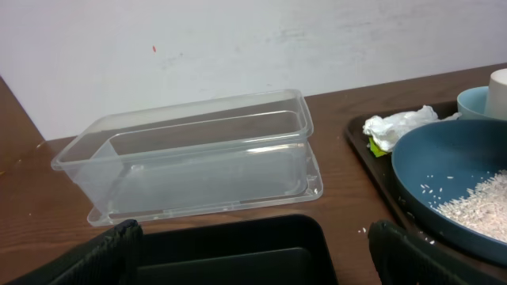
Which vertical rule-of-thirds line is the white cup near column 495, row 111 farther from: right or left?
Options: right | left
left
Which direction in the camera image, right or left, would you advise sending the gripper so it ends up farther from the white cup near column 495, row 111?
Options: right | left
left
